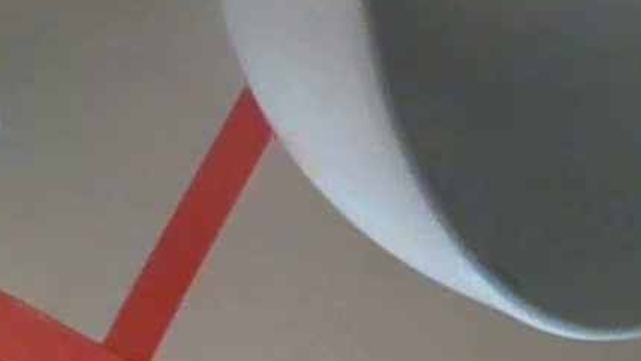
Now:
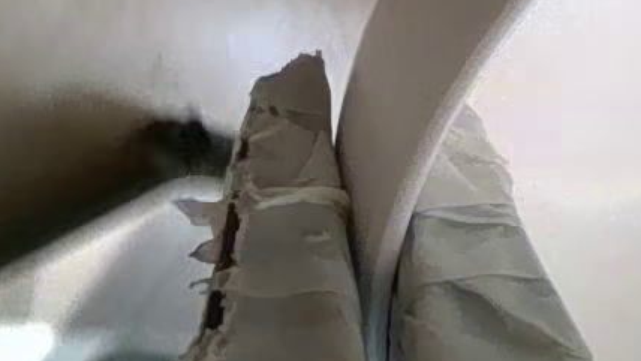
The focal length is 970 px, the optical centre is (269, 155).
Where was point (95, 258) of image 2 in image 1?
out of view
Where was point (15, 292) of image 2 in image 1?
out of view
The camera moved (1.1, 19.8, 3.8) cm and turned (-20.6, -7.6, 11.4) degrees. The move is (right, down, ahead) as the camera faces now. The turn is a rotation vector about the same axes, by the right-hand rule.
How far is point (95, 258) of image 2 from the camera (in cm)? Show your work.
Same point in image 1: out of view, so can't triangulate
Depth ~ 48.0 cm
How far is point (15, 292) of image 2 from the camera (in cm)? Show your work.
Same point in image 1: out of view, so can't triangulate
Depth ~ 47.0 cm
